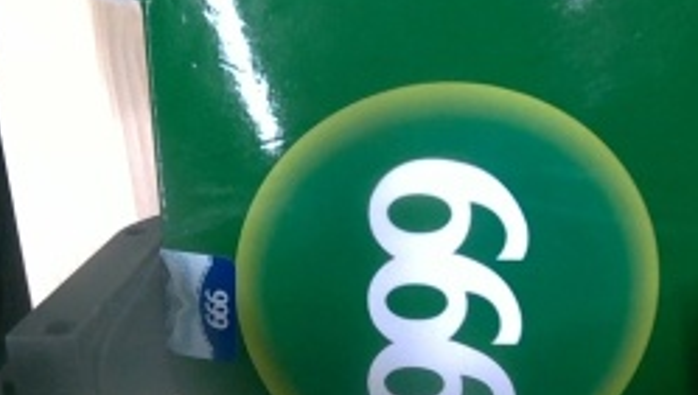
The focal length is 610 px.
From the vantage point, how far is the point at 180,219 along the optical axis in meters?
0.079

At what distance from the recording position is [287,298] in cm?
7.8

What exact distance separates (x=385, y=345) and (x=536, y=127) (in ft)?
0.109

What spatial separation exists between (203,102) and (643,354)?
64mm

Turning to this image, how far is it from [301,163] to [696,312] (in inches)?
2.11

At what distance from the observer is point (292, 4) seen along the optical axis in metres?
0.071

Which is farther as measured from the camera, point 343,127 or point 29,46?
point 29,46

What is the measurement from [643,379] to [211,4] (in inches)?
2.83

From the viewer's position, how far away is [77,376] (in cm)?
6.5

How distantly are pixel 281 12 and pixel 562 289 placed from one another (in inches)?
1.88

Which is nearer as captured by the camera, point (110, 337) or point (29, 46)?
point (110, 337)

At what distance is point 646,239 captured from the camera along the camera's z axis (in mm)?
73

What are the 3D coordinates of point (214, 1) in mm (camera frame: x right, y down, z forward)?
(-16, -23, 72)

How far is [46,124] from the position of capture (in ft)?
0.942

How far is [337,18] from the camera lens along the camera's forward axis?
7.1 cm

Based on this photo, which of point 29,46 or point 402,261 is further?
point 29,46

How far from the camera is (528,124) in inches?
2.80

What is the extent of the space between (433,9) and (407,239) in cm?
2.7

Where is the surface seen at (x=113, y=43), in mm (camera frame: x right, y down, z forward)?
(-111, -73, 294)

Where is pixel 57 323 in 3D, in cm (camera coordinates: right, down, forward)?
(-3.2, 1.4, 6.7)

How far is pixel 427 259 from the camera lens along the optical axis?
7.5cm
